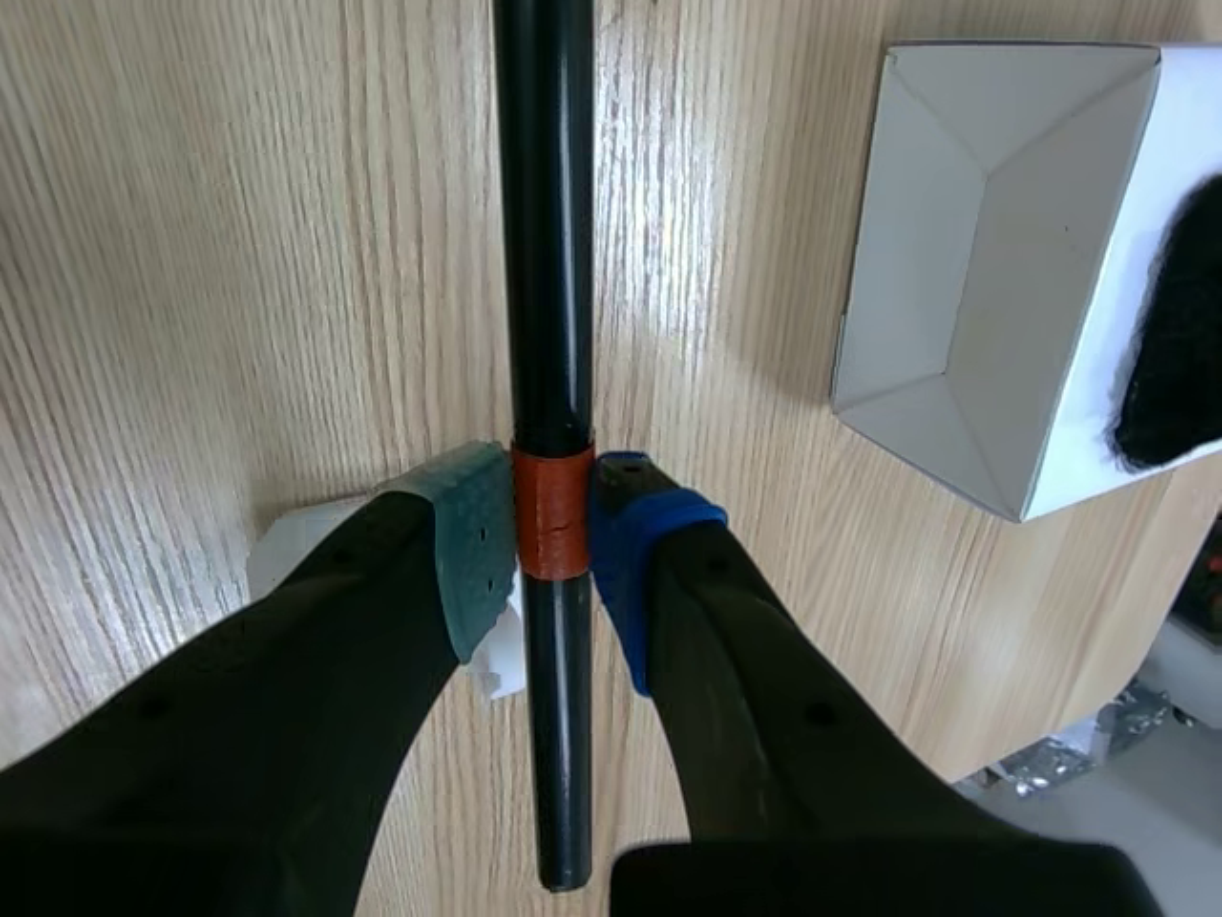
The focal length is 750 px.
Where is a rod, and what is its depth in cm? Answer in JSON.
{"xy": [548, 287], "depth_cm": 9.2}
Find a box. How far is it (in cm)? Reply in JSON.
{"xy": [1012, 268], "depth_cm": 18.3}
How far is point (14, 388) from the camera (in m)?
0.154
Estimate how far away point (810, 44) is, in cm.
19.3
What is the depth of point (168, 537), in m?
0.184
